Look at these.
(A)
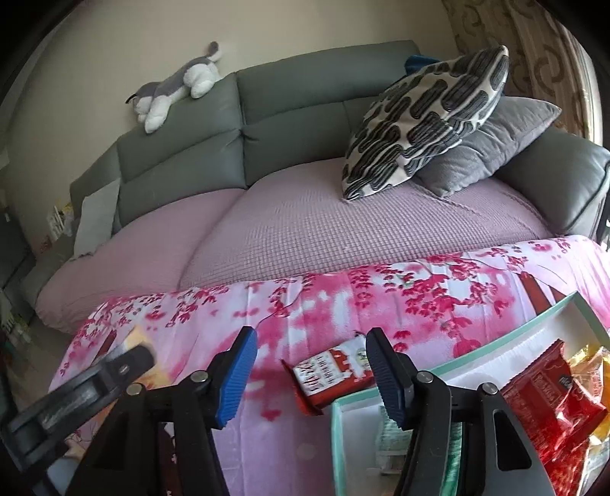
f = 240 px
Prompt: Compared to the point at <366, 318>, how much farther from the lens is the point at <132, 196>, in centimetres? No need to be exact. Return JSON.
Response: {"estimate_cm": 63}

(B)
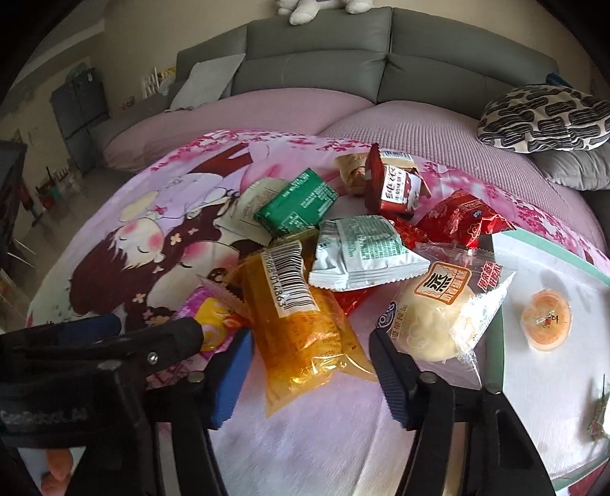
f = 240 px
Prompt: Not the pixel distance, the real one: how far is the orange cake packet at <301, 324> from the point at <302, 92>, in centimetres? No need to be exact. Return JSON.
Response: {"estimate_cm": 91}

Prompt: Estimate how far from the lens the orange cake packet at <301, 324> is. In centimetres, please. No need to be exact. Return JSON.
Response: {"estimate_cm": 11}

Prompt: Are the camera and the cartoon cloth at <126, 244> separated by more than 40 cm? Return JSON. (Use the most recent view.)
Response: {"estimate": false}

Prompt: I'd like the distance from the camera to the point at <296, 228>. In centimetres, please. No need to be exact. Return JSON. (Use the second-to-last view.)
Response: {"estimate_cm": 38}

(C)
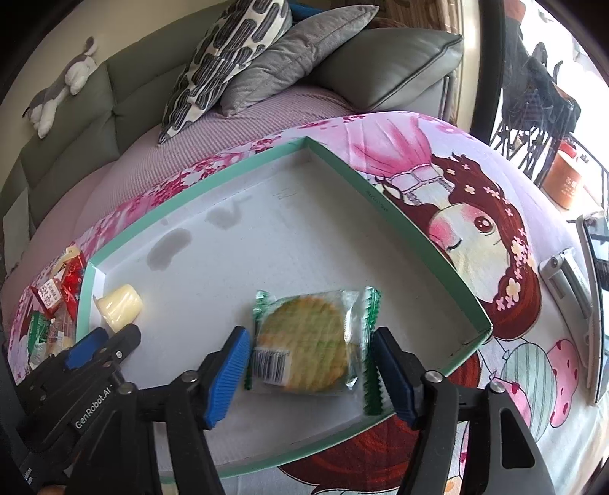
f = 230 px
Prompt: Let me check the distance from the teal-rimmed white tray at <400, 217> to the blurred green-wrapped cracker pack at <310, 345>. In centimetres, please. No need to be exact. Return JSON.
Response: {"estimate_cm": 10}

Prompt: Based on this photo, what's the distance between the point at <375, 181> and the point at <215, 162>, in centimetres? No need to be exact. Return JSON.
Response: {"estimate_cm": 21}

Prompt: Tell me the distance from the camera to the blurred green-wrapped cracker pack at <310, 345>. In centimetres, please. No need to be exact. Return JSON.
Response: {"estimate_cm": 11}

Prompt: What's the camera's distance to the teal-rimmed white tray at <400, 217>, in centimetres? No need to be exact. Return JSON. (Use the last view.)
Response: {"estimate_cm": 15}

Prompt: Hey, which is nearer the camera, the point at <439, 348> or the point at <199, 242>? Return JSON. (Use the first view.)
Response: {"estimate": "point at <439, 348>"}

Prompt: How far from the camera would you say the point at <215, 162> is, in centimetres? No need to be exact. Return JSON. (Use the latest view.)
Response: {"estimate_cm": 28}

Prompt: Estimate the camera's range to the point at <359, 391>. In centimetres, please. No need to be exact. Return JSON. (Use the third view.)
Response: {"estimate_cm": 10}

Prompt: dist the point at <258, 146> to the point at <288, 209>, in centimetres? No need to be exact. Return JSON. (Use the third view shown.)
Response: {"estimate_cm": 15}

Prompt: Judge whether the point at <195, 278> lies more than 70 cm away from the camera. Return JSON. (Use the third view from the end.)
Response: {"estimate": false}

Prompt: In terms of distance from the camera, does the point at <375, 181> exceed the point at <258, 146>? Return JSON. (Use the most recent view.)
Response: {"estimate": false}

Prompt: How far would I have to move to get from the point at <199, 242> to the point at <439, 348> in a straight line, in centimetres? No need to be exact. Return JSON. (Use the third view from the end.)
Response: {"estimate_cm": 54}

